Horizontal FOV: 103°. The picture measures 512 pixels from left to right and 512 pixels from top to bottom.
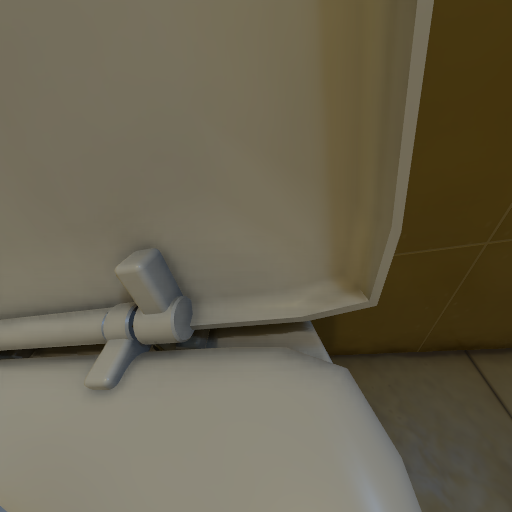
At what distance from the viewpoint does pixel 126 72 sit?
0.059 metres

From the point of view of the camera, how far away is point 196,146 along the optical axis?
2.67 inches

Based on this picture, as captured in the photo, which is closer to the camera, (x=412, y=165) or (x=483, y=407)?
(x=412, y=165)

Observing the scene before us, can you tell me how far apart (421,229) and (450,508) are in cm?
39.4

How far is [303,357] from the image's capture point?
8.0 centimetres

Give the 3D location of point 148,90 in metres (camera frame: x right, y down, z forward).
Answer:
(-0.033, -0.050, 0.061)

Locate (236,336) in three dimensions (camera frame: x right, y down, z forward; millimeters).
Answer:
(-12, 50, 126)

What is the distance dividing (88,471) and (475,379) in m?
0.573

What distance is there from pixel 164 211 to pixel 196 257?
0.023 metres

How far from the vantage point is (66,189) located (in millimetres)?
81

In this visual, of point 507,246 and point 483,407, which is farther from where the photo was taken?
point 483,407

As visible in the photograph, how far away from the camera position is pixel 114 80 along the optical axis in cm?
6.1

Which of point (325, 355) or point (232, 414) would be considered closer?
point (232, 414)

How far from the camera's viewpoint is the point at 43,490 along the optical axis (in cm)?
6.7

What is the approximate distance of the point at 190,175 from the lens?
0.239 ft

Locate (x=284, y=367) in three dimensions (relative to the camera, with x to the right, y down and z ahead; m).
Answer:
(0.011, 0.041, 0.075)

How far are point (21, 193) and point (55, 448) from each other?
100 millimetres

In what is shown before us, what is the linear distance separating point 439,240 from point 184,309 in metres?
0.286

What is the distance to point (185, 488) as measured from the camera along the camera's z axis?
0.057 m

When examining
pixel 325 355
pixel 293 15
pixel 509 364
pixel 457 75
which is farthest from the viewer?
pixel 509 364

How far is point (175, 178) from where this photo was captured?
0.074 meters

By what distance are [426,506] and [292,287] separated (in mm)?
452

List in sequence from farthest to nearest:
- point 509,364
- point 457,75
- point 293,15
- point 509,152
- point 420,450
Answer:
point 509,364 > point 420,450 > point 509,152 > point 457,75 > point 293,15
